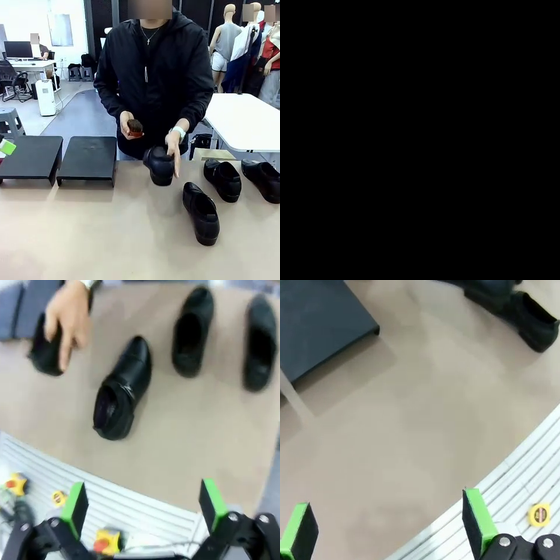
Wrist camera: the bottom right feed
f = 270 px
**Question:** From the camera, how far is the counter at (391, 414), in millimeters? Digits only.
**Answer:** 537

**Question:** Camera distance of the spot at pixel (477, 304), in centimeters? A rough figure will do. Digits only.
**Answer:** 64

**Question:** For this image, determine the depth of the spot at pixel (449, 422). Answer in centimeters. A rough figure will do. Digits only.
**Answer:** 54

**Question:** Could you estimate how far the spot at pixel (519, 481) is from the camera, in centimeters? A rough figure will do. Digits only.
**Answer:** 66

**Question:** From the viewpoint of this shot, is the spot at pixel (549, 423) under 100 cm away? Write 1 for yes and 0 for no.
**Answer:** 1

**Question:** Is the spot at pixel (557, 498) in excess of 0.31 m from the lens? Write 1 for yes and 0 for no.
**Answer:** 1

